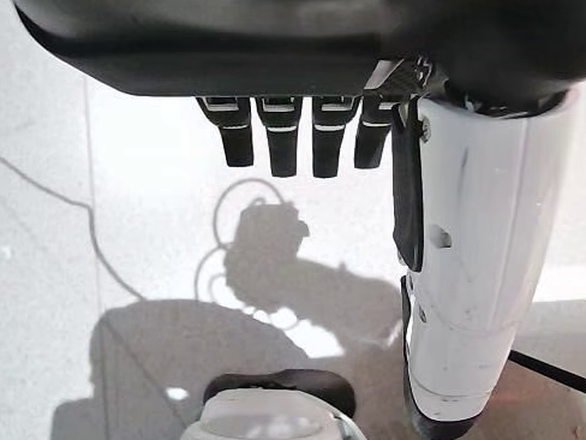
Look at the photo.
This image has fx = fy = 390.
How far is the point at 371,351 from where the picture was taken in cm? Approximately 50.9 cm.
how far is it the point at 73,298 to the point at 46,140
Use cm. Approximately 21.9 cm.
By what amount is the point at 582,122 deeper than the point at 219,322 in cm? Approximately 11.7 cm.
